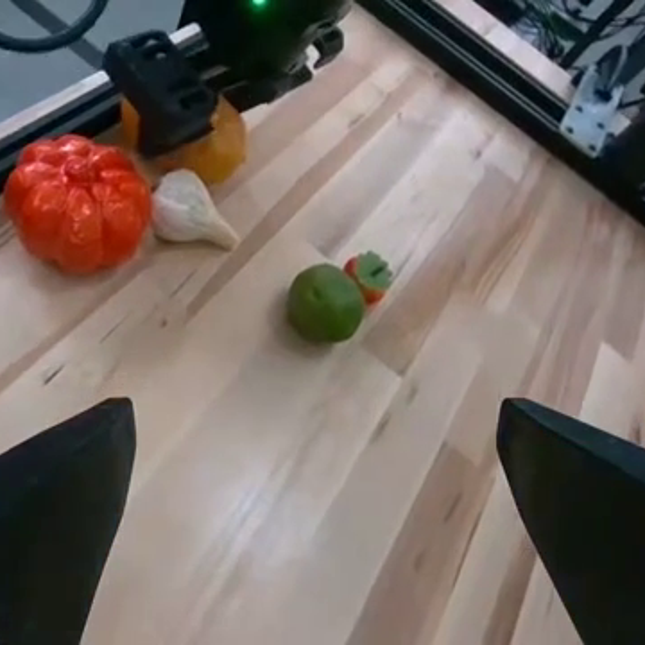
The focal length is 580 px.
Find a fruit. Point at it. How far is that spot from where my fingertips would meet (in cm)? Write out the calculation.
Where the fingertips would meet: at (324, 429), depth ≈ 11.0 cm
Fruit: at (325, 296), depth ≈ 35.8 cm
Forward = object depth − fingertip depth = 35.8 − 11.0 = 24.8 cm
Right of the fingertips ≈ 2.3 cm
Down from the fingertips ≈ -3.8 cm
Distance = √(forward² + right² + down²) = √(24.8² + 2.3² + (-3.8)²) = 25.2 cm
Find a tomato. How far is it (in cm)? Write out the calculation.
Pixel: (77, 194)
Edge pixels: (12, 171), (142, 236)
Size in the image = √((142 − 12)² + (236 − 171)²) = 145 px
Actual size ≈ 7.7 cm
Depth = focal length × actual size ÷ size in the image = 580 × 7.7 ÷ 145 = 30.8 cm
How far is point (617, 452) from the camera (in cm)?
8.1
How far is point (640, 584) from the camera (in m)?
0.07
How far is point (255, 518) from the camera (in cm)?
31.9
